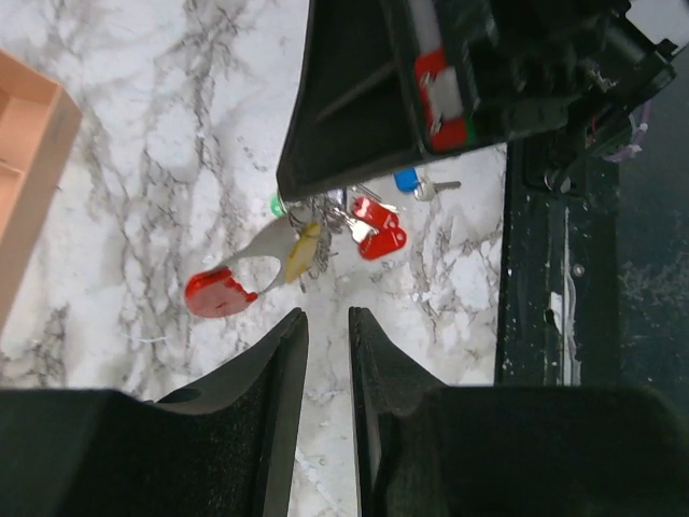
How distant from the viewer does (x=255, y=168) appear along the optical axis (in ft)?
1.305

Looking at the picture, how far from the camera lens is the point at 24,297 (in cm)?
33.7

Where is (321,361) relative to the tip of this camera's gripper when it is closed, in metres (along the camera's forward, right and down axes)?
(0.216, -0.016, 0.065)

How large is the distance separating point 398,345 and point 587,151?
0.998ft

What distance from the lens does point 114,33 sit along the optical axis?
0.407 meters

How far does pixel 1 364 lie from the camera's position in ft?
1.059

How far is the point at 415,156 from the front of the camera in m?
0.102

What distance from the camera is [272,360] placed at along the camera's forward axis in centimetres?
9.4

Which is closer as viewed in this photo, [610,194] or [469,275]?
[469,275]

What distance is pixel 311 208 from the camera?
6.76 inches

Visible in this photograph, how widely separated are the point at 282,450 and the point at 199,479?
45 millimetres

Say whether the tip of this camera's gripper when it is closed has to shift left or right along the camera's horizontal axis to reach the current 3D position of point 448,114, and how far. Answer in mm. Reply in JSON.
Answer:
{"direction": "right", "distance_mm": 27}

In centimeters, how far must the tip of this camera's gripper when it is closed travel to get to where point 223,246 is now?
25.1

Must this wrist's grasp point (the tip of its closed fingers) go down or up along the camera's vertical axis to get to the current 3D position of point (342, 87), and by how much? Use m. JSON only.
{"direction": "up", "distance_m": 0.070}

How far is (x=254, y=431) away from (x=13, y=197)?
353mm

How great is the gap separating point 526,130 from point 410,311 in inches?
11.81

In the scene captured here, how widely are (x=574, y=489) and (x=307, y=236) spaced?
15.7cm

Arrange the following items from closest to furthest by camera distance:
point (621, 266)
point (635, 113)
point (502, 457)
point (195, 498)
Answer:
point (502, 457), point (195, 498), point (621, 266), point (635, 113)

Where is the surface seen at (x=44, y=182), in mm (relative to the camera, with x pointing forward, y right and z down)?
(344, -251, -67)

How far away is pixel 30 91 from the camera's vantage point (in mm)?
356

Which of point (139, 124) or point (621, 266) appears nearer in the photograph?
point (139, 124)

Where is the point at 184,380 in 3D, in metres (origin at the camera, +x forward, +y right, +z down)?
(0.343, -0.134, 0.095)

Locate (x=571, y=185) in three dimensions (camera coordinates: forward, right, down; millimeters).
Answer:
(449, 238, -84)

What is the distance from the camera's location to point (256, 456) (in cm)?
6.7

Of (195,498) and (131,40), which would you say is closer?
(195,498)

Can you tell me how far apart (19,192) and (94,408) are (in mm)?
372

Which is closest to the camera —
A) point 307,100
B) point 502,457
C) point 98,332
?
point 502,457
